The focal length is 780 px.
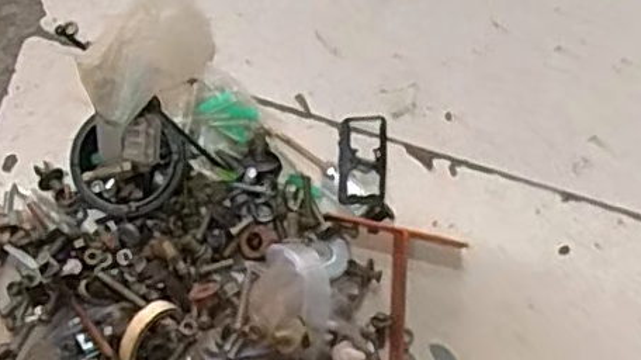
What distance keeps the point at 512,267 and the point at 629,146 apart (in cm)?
11.8

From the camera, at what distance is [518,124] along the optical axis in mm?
565

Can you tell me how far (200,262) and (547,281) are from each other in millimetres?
233

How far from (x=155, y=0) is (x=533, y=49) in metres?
0.27

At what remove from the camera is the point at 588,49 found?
57.9 centimetres

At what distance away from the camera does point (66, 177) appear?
1.697ft

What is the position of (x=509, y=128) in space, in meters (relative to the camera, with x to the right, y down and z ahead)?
(0.130, -0.037, 0.564)

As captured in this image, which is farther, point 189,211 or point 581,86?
point 581,86

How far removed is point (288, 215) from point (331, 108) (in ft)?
0.27

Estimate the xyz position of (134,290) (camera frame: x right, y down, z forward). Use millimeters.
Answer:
(-120, 71, 501)

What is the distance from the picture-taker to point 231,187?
1.713 ft

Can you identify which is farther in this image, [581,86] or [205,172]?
[581,86]

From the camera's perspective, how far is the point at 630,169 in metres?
0.56

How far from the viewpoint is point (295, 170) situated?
0.54 metres

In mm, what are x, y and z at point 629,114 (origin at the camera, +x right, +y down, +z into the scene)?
(213, -47, 571)

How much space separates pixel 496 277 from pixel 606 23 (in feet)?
0.67

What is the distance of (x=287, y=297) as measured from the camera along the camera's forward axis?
47.2 cm

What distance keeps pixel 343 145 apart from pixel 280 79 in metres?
0.07

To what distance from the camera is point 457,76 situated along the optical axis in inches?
22.32

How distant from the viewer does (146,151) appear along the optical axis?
19.82 inches
